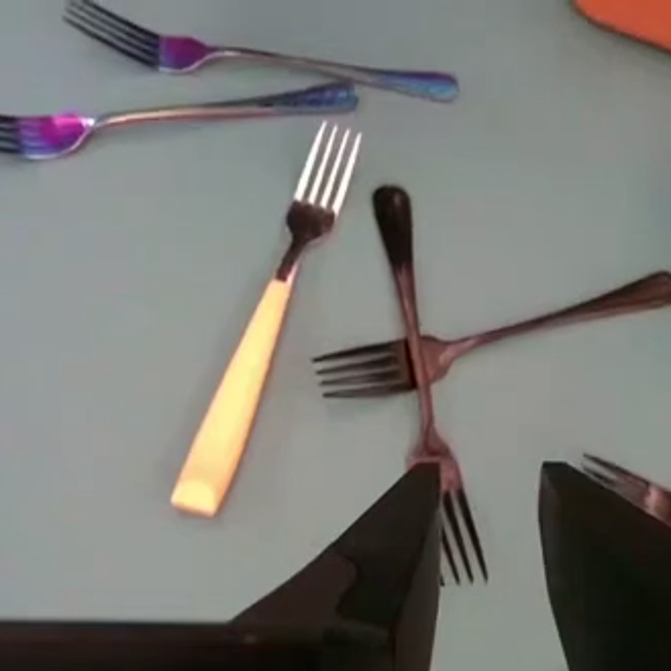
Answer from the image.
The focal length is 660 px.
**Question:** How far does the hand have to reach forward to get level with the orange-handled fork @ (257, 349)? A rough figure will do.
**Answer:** 0.18 m

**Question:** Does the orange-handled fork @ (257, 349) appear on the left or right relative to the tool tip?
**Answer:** Left

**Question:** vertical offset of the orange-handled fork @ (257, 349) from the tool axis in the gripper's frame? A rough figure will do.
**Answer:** Down by 0.03 m

